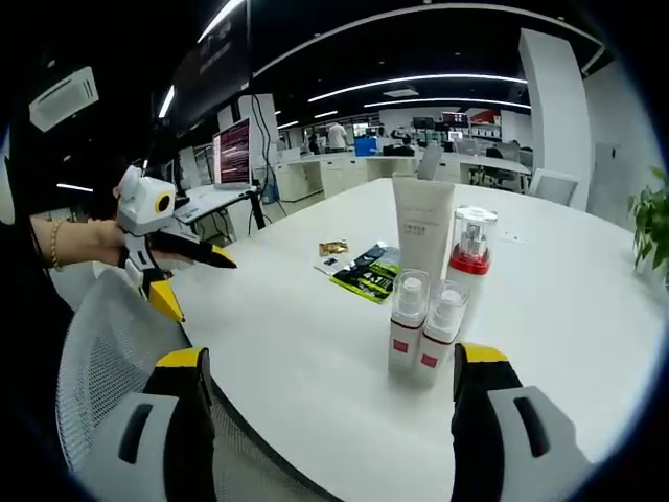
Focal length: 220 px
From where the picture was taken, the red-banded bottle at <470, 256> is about 16 cm away.
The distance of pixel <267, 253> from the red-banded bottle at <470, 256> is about 47 cm.
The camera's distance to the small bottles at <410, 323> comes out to 17 cm.
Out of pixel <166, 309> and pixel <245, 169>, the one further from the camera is pixel <245, 169>.
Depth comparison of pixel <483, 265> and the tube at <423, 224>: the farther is the tube at <423, 224>.
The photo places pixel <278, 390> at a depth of 21 cm.
